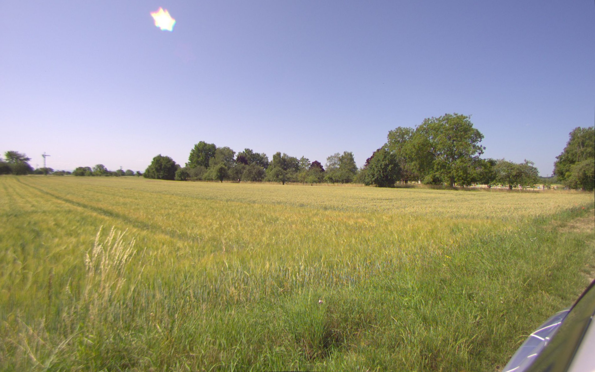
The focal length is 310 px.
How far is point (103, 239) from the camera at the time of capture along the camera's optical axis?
759 centimetres

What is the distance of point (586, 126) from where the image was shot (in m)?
70.1

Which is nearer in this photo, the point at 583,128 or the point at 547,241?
the point at 547,241

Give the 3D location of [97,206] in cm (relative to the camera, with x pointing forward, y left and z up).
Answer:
(1951, 1245, -147)

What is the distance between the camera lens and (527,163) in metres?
52.7

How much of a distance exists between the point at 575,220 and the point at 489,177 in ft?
180

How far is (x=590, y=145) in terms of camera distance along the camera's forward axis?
67.4m

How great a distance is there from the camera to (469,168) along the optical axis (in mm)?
55538

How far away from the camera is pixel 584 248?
22.4 ft

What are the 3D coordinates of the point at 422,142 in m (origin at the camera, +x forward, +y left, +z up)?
(57.96, -24.27, 7.18)

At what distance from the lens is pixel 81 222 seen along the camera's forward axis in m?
10.9

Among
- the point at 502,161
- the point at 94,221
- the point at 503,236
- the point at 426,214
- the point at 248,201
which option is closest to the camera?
the point at 503,236

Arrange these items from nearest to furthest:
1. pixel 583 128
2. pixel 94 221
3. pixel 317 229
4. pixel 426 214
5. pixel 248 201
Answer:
pixel 317 229
pixel 94 221
pixel 426 214
pixel 248 201
pixel 583 128

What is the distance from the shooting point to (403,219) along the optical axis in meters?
11.2

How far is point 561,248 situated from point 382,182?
186 ft

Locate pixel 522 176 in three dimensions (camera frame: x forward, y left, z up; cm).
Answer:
(5654, -4205, 101)

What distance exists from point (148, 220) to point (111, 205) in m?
7.36

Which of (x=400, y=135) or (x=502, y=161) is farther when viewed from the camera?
(x=400, y=135)

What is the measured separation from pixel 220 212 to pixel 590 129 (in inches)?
3515

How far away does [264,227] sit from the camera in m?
10.2

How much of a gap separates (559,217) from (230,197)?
21155 mm

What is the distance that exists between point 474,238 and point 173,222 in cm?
1051

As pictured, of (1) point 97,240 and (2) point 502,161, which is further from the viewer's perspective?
(2) point 502,161
